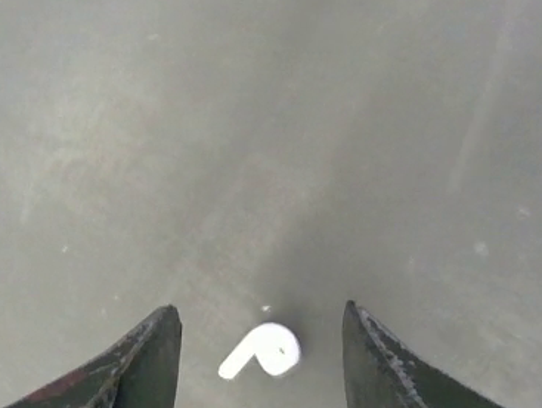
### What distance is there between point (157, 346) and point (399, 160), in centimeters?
12.0 cm

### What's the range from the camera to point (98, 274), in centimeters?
22.5 cm

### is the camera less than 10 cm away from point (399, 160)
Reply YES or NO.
NO

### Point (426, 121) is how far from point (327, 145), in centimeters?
3.5 cm

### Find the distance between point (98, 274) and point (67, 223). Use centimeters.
2.3 cm

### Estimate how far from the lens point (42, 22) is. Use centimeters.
23.0 cm

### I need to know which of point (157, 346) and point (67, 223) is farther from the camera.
Point (67, 223)

